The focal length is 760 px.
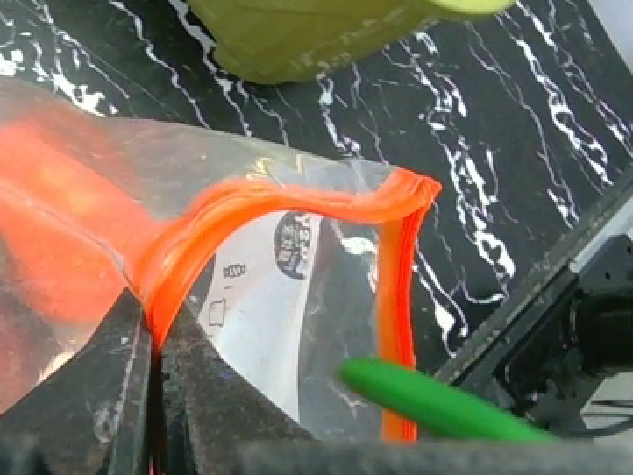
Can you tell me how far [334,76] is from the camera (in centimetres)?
54.4

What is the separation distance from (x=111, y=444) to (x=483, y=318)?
0.53 meters

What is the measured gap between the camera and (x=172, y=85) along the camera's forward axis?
18.20 inches

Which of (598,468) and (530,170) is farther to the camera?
(530,170)

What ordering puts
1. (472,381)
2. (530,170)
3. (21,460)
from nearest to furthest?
(21,460) < (472,381) < (530,170)

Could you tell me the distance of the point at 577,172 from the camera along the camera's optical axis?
0.68m

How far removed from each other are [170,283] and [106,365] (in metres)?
0.03

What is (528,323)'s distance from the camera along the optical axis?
609 millimetres

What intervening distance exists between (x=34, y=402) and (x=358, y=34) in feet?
1.16

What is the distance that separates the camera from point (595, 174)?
2.295ft

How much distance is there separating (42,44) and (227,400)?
381 mm

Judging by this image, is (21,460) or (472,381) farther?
(472,381)

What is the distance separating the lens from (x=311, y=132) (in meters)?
0.52

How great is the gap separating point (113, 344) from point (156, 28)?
0.39 meters

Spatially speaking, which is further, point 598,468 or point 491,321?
point 491,321

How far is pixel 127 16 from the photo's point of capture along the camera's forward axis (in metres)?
0.45

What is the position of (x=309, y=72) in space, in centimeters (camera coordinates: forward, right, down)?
(47.4, -0.6, -10.2)

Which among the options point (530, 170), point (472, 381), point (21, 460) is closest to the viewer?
point (21, 460)

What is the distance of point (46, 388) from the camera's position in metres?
0.09

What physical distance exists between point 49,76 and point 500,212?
14.26 inches

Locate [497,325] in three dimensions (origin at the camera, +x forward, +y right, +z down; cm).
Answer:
(60.1, 12.9, 6.4)

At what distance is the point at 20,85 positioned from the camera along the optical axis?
0.40 metres

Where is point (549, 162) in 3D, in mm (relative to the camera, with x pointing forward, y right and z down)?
(666, 186, -63)
